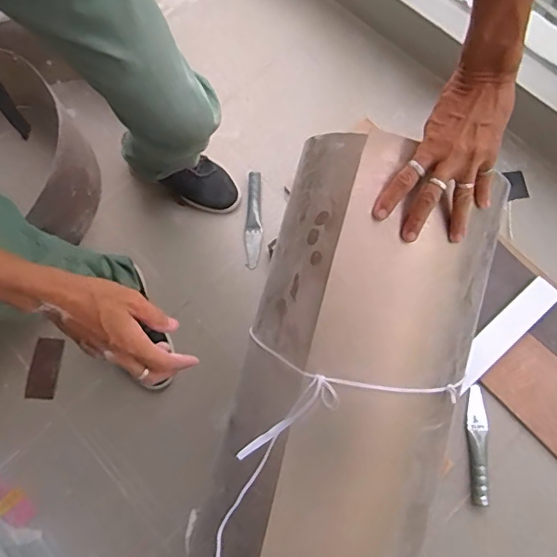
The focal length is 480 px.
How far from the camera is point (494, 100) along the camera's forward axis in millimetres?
452

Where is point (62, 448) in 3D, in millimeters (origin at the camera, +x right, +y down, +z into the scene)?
(-398, 313, 891)

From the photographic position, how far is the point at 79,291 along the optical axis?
455mm

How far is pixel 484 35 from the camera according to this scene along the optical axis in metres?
0.408

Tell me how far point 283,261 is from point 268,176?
495 millimetres

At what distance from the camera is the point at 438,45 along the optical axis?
3.406ft

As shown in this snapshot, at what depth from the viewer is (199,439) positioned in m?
0.892

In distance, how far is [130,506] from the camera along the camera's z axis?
0.864 m

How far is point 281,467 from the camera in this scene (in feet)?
1.736

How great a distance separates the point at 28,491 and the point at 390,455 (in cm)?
68.2

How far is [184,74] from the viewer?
56.2 cm

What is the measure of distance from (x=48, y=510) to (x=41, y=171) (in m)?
0.605

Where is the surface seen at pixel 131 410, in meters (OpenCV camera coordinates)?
(-0.277, 0.249, 0.916)

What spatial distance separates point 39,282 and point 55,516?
62.2cm

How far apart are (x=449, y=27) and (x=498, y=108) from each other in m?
0.670

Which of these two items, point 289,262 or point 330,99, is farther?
point 330,99

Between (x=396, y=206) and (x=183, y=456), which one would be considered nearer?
(x=396, y=206)

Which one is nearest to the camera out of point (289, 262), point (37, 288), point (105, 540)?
point (37, 288)

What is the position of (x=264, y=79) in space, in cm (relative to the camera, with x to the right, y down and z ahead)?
(-3.3, -47.1, 114.7)

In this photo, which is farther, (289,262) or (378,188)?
(289,262)

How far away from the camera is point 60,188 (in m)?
0.935

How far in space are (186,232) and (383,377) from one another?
23.76 inches

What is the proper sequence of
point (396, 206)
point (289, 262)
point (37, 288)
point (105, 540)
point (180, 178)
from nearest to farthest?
1. point (37, 288)
2. point (396, 206)
3. point (289, 262)
4. point (105, 540)
5. point (180, 178)
